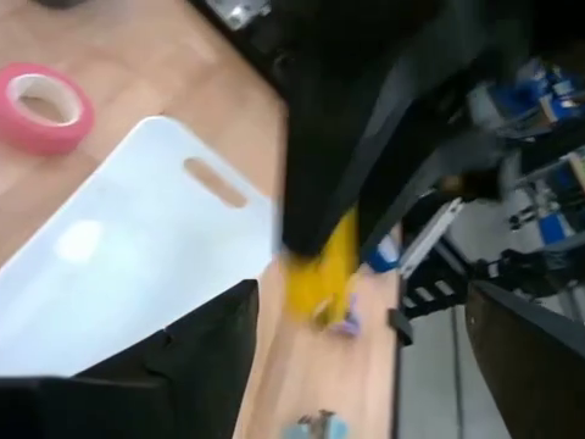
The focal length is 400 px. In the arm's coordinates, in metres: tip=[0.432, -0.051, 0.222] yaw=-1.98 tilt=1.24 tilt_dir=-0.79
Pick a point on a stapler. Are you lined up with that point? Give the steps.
Stapler: at (321, 265)
Where the gripper would land, going straight down: (339, 301)
Error right in the image ≈ -0.009 m
Error up in the image ≈ 0.007 m
Image right, in the arm's axes = (cos(yaw), sin(yaw)) = (cos(-1.98), sin(-1.98)) = (-0.398, -0.917)
Image up, in the arm's axes = (-sin(yaw), cos(yaw)) = (0.917, -0.398)
Move = error right * image right + error up * image up = -0.009 * (-0.398, -0.917) + 0.007 * (0.917, -0.398) = (0.010, 0.005) m
New position = tip + move = (0.432, -0.051) + (0.010, 0.005) = (0.442, -0.046) m
Length of the move = sqrt(0.010^2 + 0.005^2) = 0.011 m
Lined up (within 0.02 m)? 0.011 < 0.02, so yes
